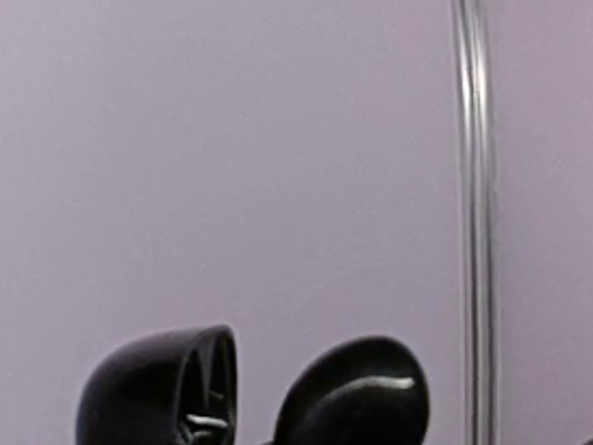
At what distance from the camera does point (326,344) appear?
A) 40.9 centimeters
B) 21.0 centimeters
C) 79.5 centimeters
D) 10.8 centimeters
C
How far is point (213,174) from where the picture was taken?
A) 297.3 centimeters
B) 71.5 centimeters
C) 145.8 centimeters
B
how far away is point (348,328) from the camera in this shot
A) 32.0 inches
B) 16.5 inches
A
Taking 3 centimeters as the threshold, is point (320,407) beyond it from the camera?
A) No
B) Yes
B
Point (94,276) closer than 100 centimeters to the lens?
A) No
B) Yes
B
